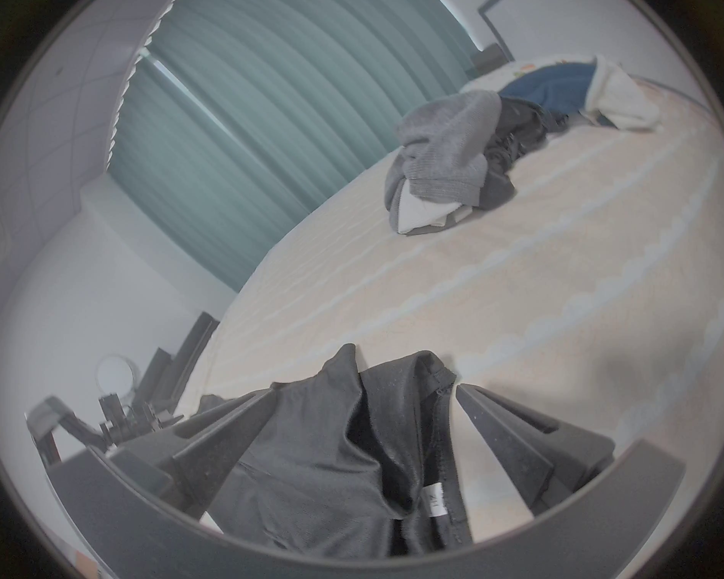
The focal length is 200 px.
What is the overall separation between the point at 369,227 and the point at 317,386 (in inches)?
12.18

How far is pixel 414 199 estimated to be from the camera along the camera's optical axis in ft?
0.777

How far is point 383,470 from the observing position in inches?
3.69

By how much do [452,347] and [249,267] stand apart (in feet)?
7.597

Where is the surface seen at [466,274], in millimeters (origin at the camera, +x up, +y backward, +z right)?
(14, -167, 95)

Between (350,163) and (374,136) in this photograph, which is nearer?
(374,136)

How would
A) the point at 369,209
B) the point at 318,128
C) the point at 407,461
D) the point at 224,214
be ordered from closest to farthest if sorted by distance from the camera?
the point at 407,461, the point at 369,209, the point at 318,128, the point at 224,214

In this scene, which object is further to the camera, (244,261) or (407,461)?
(244,261)

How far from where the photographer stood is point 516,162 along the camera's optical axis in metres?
0.211

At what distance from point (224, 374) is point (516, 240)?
0.629 meters

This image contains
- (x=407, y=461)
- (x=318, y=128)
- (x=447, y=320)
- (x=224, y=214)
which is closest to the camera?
(x=407, y=461)

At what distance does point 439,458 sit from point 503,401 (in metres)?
0.061

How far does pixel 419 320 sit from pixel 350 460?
0.123 m

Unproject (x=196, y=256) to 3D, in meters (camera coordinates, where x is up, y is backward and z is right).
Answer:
(0.403, -1.952, -2.008)

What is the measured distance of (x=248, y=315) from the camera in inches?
23.96

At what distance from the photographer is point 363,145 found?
46.15 inches

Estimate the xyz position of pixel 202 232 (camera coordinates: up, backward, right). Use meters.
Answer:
(0.605, -1.712, -1.684)

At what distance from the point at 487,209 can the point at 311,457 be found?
0.301 m

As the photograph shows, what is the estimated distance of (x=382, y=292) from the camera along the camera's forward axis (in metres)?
0.231

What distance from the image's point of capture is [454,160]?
0.560ft

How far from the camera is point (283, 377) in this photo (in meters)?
0.253

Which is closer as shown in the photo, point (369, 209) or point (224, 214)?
point (369, 209)

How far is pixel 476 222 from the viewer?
19.9 cm
